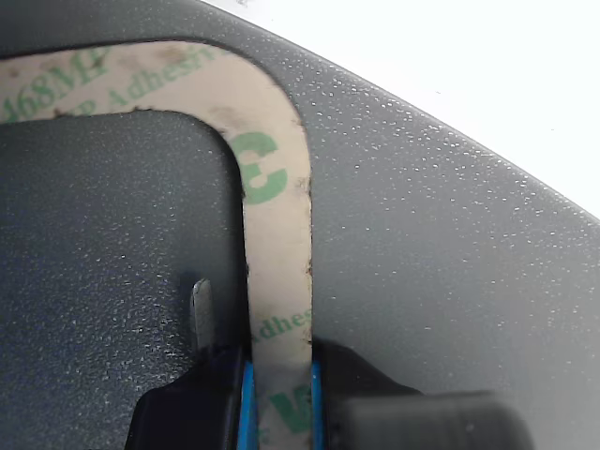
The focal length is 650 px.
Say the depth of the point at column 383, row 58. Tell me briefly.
That's 9.9 cm.
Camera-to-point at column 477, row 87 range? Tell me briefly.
10.1 cm from the camera.
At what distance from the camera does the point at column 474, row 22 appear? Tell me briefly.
I'd say 9.6 cm.
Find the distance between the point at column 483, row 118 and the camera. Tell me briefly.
I'd estimate 10.4 cm.
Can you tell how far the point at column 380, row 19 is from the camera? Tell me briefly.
Looks like 9.5 cm.
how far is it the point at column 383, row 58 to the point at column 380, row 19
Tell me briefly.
Around 0.7 cm, point to point.
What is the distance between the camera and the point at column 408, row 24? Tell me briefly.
9.6 cm, roughly.
